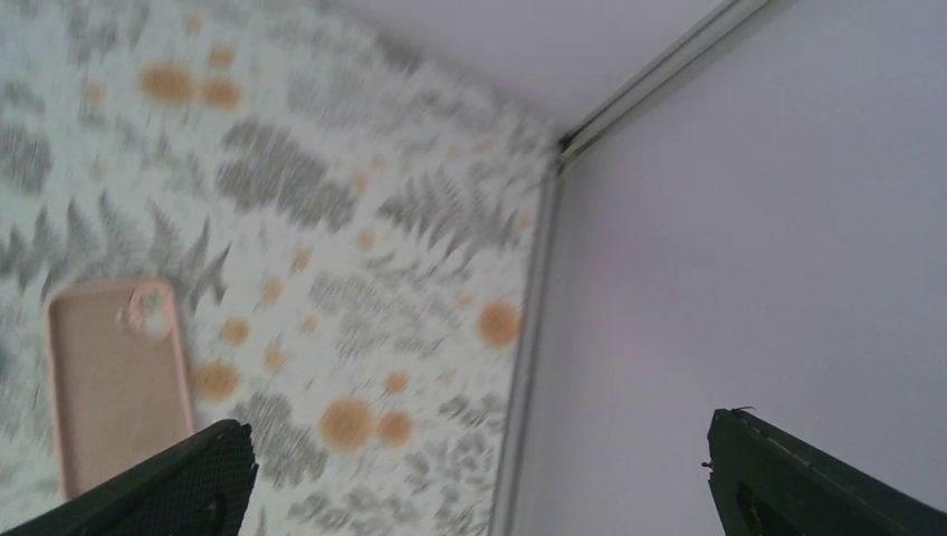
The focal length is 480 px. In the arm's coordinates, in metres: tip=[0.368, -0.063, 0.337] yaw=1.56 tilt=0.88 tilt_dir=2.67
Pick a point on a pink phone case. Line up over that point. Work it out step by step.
Pink phone case: at (123, 418)
Where the gripper would land: (289, 433)
Error right in the picture ~ -0.112 m
Error up in the picture ~ 0.009 m
Picture right, in the arm's axes = (cos(yaw), sin(yaw)) = (cos(1.56), sin(1.56)) = (0.011, 1.000)
Picture up, in the arm's axes = (-sin(yaw), cos(yaw)) = (-1.000, 0.011)
Move = error right * picture right + error up * picture up = -0.112 * (0.011, 1.000) + 0.009 * (-1.000, 0.011) = (-0.010, -0.112) m
New position = tip + move = (0.368, -0.063) + (-0.010, -0.112) = (0.358, -0.175) m
Length of the move = sqrt((-0.010)**2 + (-0.112)**2) = 0.112 m
Lined up already (within 0.02 m)? 0.112 >= 0.02, so no
